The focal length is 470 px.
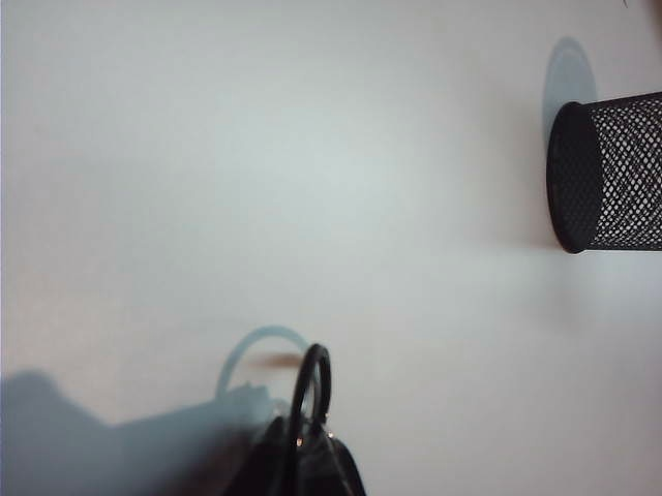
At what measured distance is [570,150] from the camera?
23.6cm

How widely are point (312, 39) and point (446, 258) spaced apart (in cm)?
8.7

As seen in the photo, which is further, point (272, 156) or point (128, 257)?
point (272, 156)

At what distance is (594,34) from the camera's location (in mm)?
286

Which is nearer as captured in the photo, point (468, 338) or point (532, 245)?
point (468, 338)

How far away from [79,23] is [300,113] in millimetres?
50

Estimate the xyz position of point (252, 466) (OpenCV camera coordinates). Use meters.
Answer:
(-0.015, 0.037, 0.080)

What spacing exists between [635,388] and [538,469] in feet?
0.679

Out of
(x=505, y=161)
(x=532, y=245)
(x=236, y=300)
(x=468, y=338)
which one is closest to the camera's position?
(x=236, y=300)

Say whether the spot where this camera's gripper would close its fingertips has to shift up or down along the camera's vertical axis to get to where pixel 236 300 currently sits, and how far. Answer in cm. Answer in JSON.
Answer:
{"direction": "up", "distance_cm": 2.7}

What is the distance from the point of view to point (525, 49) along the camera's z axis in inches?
8.40

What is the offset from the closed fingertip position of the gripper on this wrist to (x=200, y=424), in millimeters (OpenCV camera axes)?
(-20, -1, 3)

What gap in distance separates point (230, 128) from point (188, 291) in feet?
0.118

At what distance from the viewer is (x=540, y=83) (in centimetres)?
22.7

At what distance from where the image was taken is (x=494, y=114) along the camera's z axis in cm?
19.2

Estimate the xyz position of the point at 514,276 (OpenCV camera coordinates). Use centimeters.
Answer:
(7.8, 1.2, 21.0)

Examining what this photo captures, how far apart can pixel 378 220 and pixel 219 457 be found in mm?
75

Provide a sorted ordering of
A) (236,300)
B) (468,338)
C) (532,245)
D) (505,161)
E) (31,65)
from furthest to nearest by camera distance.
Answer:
(532,245) > (505,161) > (468,338) > (236,300) > (31,65)

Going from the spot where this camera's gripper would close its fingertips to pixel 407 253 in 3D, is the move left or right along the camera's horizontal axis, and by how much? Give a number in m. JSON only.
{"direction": "right", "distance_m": 0.031}

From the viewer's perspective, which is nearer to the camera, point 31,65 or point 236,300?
point 31,65

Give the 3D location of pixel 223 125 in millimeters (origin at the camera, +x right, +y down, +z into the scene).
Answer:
(-25, -27, 101)

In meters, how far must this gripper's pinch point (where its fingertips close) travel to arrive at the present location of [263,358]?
0.021

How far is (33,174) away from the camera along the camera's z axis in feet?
0.248

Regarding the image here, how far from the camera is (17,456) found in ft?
0.244

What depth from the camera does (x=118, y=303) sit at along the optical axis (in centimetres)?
8.6

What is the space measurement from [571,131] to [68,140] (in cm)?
23.2

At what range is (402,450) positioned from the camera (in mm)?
150
